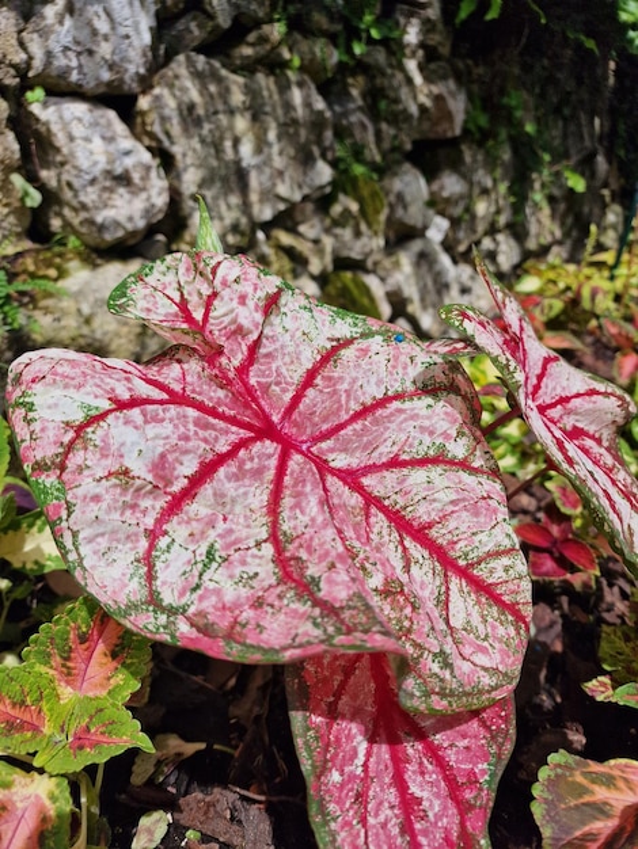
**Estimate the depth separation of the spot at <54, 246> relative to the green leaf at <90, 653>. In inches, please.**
9 inches

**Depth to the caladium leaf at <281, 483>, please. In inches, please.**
20 inches

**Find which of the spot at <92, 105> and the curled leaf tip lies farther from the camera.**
The spot at <92, 105>

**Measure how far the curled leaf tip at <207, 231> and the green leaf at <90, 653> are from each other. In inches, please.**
10 inches

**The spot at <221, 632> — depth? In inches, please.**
18 inches

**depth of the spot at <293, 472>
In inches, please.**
20 inches

